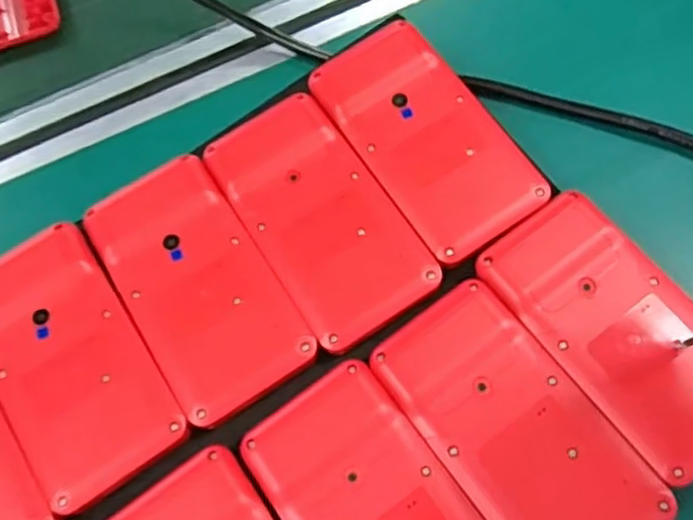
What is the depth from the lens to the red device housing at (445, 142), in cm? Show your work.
Edges: (357, 43), (503, 233)
Physical span parallel to the image plane: about 11.3 cm
Span in the image = sqrt((503 - 357)^2 + (233 - 43)^2) = 240 px
Focal length: about 710 px
Distance = focal length * physical span / span in the image = 710 * 11.3 / 240 = 33.4 cm
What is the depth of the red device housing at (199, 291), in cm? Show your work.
Edges: (137, 180), (260, 396)
Physical span parallel to the image plane: about 11.0 cm
Span in the image = sqrt((260 - 137)^2 + (396 - 180)^2) = 249 px
Distance = focal length * physical span / span in the image = 710 * 11.0 / 249 = 31.4 cm
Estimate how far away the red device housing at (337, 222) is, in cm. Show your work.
Edges: (258, 114), (392, 319)
Physical span parallel to the image plane: about 11.2 cm
Span in the image = sqrt((392 - 258)^2 + (319 - 114)^2) = 245 px
Distance = focal length * physical span / span in the image = 710 * 11.2 / 245 = 32.5 cm
